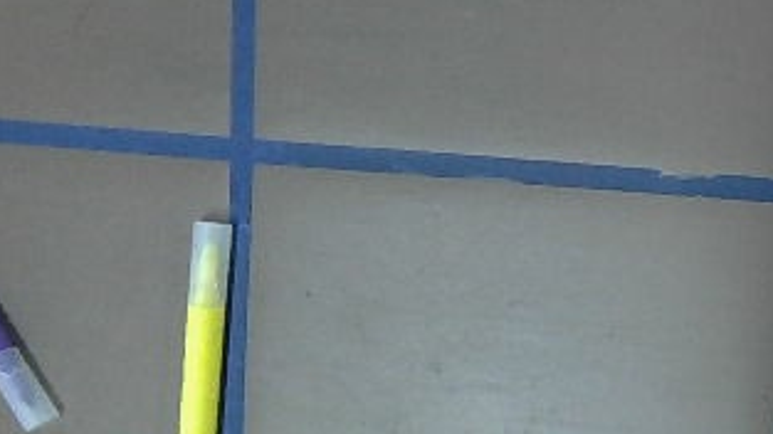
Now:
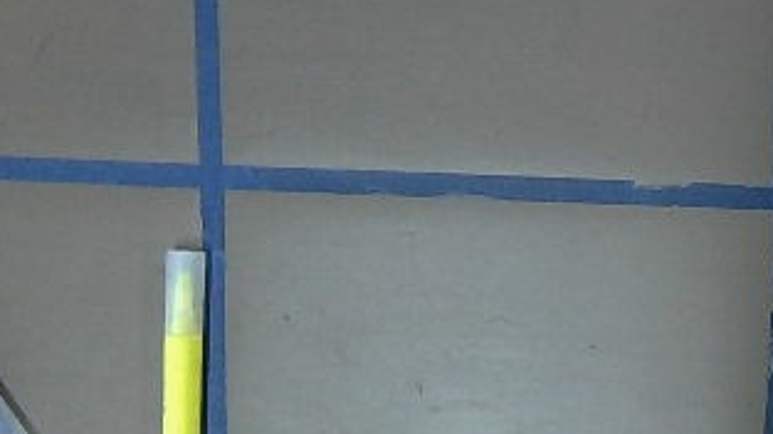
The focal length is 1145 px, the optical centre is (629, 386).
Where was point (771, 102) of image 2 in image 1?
out of view
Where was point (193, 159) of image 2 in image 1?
[225, 132]
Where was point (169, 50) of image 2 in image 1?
[204, 22]
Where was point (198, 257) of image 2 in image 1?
[225, 229]
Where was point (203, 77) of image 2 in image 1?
[237, 51]
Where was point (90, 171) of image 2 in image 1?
[121, 139]
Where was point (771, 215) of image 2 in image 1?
out of view
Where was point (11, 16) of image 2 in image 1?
out of view
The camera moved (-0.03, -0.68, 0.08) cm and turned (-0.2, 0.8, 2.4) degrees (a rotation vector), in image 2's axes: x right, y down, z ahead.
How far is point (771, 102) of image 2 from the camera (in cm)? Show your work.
In image 1: out of view, so can't triangulate
Depth ≈ 46.5 cm
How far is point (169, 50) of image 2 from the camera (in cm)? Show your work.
In image 1: (204, 22)
Lens distortion: small
Without the rotation = (204, 22) rotated by (0.2, -0.8, -2.4) degrees = (170, 34)
Disparity in y = 34 − 50 = -16 px
Pixels from centre = 34 − 386 = -352 px
Depth = (focal length × move down − pixels from centre × move ahead) / disparity = (1145 × (-0.68) − (-352) × 0.08) / (-16) = (-778.6 − (-28.16)) / (-16) = -750.44 / (-16) = 46.9 cm
